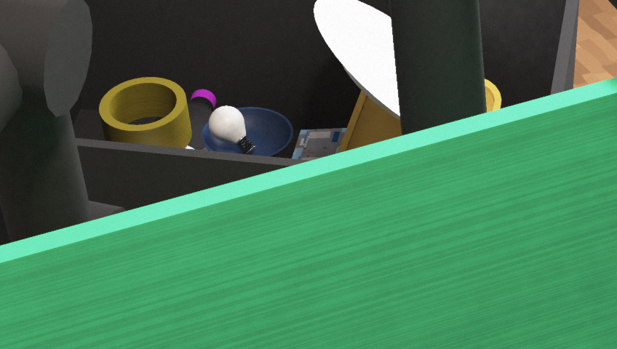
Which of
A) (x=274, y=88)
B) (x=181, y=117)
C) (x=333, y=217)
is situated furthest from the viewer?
(x=274, y=88)

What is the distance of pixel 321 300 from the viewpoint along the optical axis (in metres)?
1.906

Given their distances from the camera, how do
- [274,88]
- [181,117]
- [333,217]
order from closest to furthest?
1. [333,217]
2. [181,117]
3. [274,88]

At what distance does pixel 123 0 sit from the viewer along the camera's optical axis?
278.9cm

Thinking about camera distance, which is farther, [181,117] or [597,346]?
[181,117]

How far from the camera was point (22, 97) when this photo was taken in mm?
2089

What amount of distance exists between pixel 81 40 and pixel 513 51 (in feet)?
2.435

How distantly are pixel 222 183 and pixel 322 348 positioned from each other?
52.3cm

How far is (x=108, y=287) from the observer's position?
1802 millimetres

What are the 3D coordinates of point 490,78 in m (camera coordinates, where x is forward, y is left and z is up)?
(2.763, -0.210, 0.110)

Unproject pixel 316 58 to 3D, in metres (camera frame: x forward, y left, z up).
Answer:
(2.789, -0.009, 0.135)

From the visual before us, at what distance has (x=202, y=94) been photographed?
2805mm

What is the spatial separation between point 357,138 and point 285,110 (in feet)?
0.672

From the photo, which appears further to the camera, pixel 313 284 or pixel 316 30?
pixel 316 30

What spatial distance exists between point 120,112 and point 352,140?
263 millimetres

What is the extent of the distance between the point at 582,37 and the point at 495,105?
1880mm

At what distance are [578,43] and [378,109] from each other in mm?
1876

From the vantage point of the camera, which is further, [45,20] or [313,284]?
[45,20]

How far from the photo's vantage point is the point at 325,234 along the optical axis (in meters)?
1.871

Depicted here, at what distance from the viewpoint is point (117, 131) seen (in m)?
2.618

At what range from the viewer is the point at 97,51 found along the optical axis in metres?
2.836

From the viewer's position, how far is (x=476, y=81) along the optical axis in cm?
214.0

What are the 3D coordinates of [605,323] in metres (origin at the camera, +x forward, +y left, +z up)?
(2.069, -0.257, -0.129)
